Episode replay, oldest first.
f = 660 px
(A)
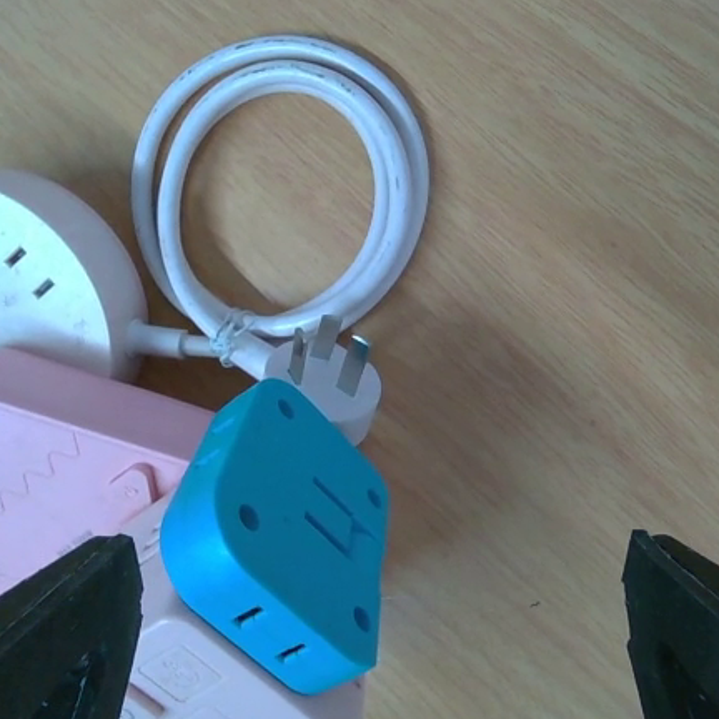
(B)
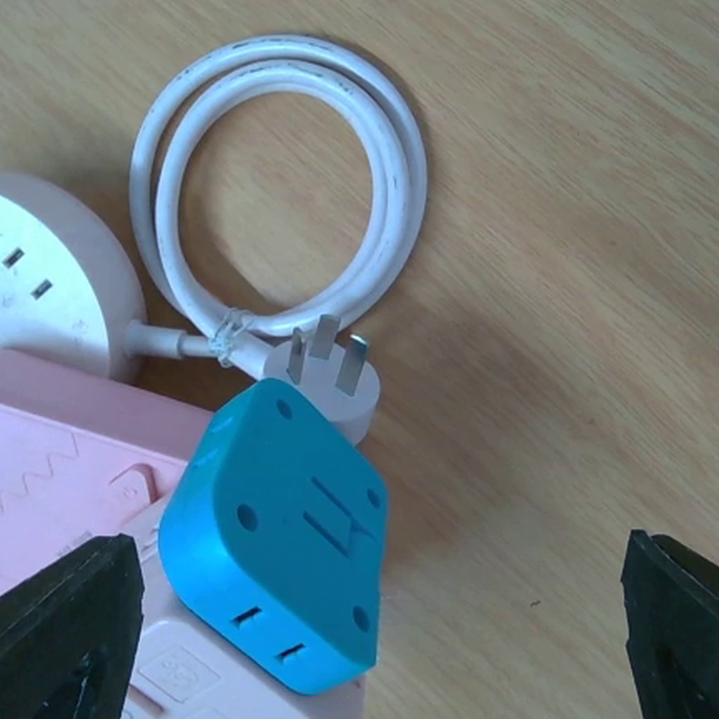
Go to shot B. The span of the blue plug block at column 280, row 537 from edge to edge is 5.6 centimeters.
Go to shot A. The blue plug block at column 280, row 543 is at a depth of 13.5 centimeters.
